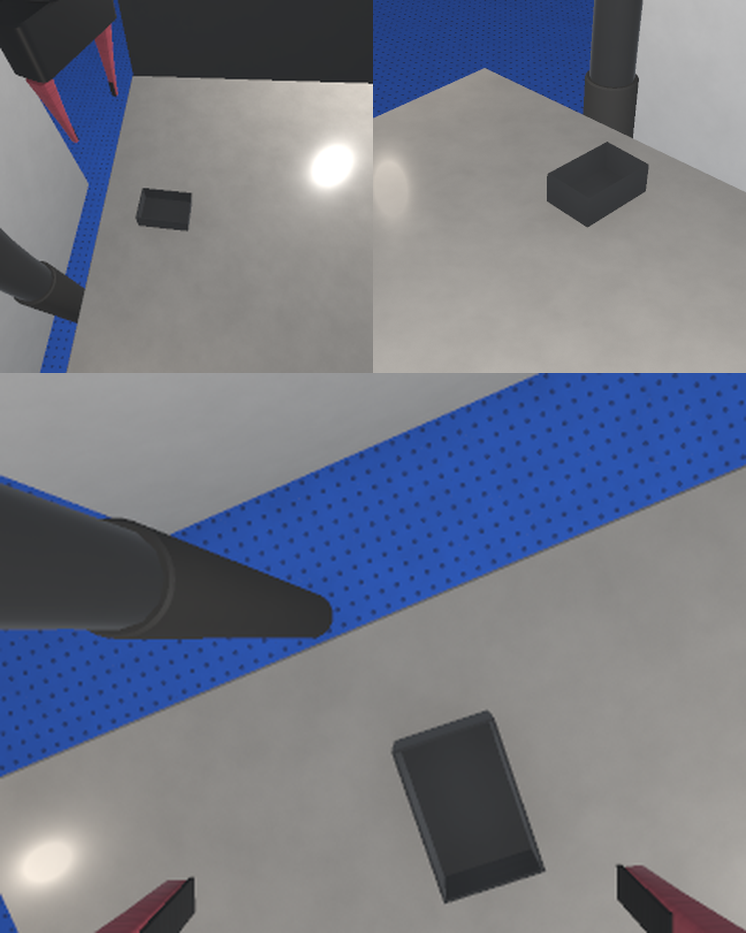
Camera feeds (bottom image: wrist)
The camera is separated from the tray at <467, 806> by 45.3 centimetres.
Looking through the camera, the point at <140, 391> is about 71.1 centimetres away.
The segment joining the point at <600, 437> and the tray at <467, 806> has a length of 94.3 centimetres.
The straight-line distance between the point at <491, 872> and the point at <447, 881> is 3.6 centimetres.
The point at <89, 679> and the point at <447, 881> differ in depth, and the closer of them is the point at <447, 881>.
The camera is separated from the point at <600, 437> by 113.9 centimetres.
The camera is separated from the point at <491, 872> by 43.3 centimetres.
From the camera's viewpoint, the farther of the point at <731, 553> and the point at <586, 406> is the point at <586, 406>.
